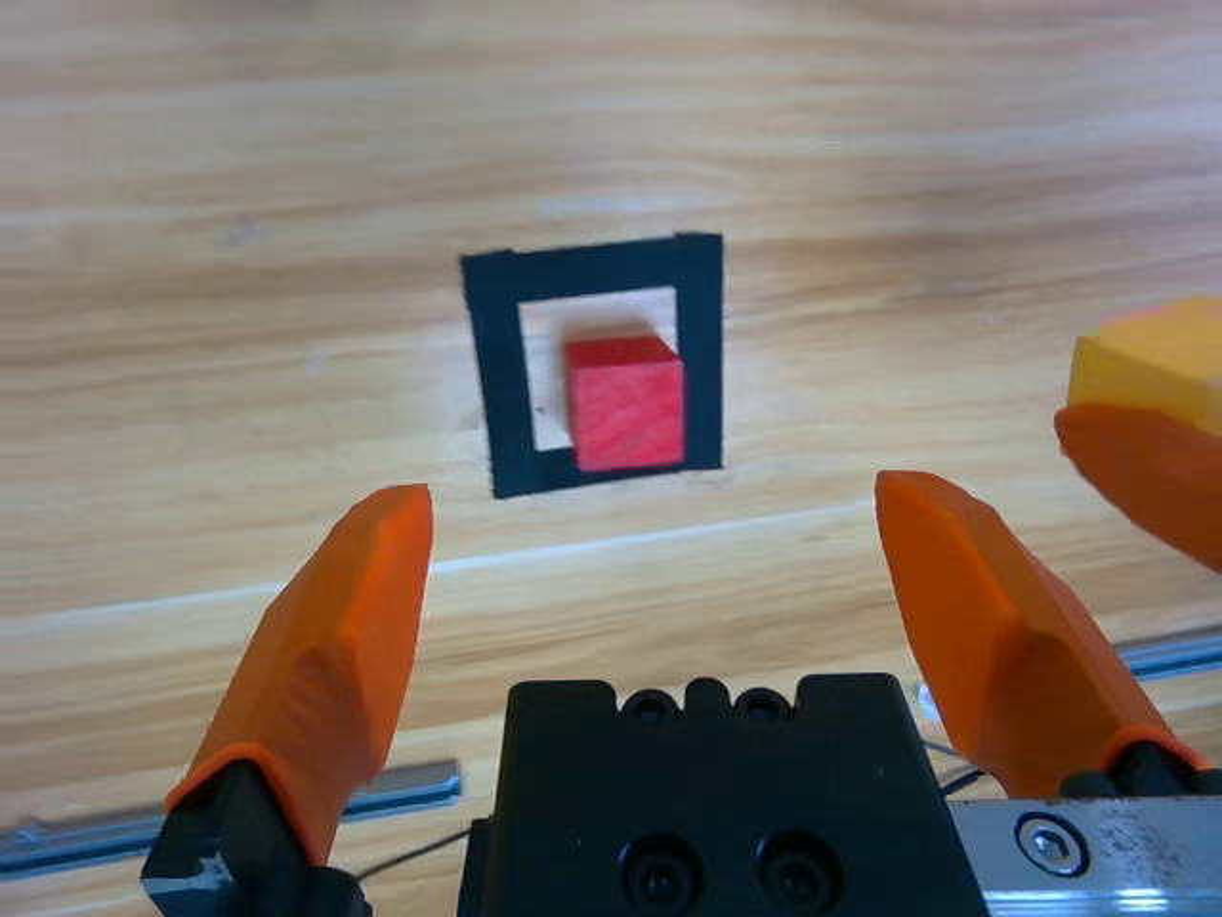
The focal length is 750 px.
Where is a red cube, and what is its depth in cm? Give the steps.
Location: (625, 381)
Edge pixels: (622, 339), (630, 467)
Size in the image = √((630 - 622)² + (467 - 339)²) = 128 px
Physical size ≈ 5.0 cm
Depth = focal length · physical size / size in the image = 750 · 5.0 / 128 = 29.3 cm
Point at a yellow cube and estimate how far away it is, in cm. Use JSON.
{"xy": [1156, 358], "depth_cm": 19.4}
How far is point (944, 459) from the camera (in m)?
0.35
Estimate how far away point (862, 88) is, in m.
0.28
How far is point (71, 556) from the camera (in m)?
0.30
